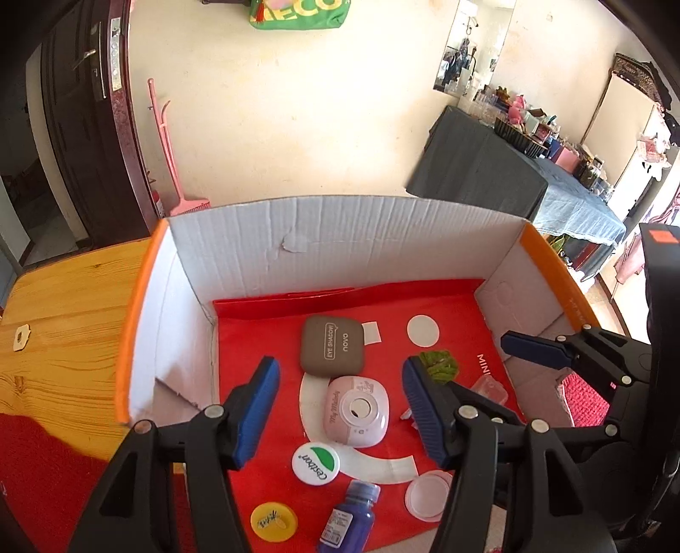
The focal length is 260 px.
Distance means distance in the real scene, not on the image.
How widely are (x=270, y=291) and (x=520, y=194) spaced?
0.856 m

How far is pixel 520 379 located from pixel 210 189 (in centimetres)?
129.7

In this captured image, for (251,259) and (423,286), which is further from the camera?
(423,286)

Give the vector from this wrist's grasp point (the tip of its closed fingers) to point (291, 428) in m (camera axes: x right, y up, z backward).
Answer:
(-0.035, -0.060, -0.036)

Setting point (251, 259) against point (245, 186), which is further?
point (245, 186)

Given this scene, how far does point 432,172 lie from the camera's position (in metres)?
1.105

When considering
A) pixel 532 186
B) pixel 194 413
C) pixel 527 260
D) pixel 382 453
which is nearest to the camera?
pixel 194 413

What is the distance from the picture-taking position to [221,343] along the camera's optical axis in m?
0.194

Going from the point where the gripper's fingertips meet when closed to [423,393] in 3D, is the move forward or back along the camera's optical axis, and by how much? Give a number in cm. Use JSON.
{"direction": "back", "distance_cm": 4.5}

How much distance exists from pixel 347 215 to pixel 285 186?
113.3 centimetres

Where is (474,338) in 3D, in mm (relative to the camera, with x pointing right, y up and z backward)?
(132, -42, -231)

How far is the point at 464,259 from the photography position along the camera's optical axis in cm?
21.4

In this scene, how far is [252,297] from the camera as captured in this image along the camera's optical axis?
19.3 centimetres

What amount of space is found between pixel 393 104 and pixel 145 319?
1213 millimetres

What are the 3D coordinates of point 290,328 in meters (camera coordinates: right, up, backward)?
(-0.041, -0.027, -0.211)

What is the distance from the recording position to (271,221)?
149 mm

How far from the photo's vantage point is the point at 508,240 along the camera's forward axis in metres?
0.198

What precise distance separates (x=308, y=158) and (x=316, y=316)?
1.069 meters

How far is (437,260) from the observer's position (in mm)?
210

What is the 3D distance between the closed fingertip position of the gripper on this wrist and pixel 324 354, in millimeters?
57

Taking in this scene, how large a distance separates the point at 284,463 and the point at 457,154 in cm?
117.6

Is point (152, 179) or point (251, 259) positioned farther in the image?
point (152, 179)

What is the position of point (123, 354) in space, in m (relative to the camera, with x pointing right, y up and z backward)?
(-0.083, -0.022, -0.072)

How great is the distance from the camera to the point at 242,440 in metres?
0.067

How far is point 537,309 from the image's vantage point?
0.591ft

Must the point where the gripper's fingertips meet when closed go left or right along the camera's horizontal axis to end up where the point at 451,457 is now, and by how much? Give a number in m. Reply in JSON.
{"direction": "right", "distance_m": 0.032}

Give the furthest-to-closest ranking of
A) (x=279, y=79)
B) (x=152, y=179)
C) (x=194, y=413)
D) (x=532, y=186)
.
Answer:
(x=152, y=179) > (x=279, y=79) > (x=532, y=186) > (x=194, y=413)
